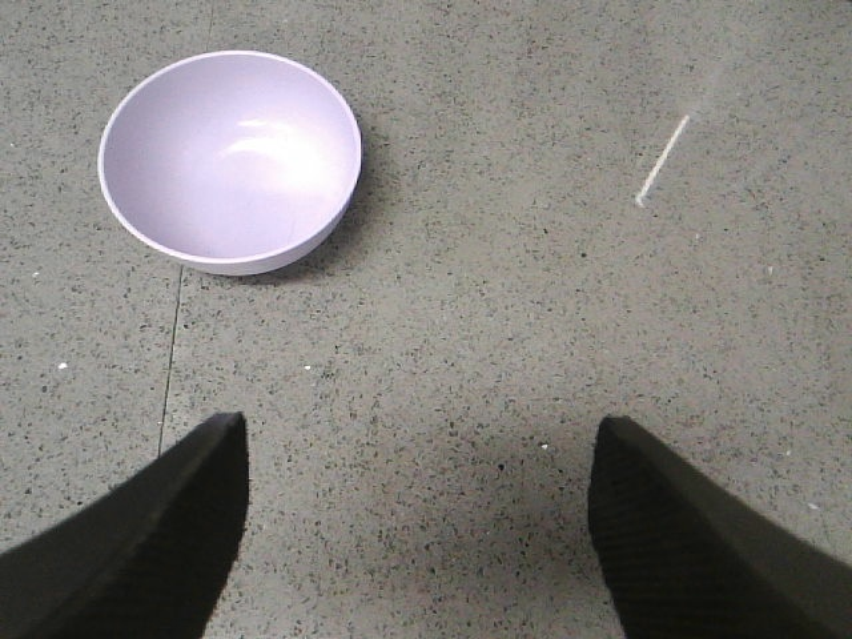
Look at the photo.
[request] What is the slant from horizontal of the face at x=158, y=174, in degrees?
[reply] about 52°
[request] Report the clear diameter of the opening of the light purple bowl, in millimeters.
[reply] about 126 mm
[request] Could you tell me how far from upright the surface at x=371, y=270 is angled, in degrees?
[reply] about 90°
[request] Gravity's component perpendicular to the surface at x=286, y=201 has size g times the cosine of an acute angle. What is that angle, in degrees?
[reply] about 7°
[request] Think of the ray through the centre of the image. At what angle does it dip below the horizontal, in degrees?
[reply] about 67°
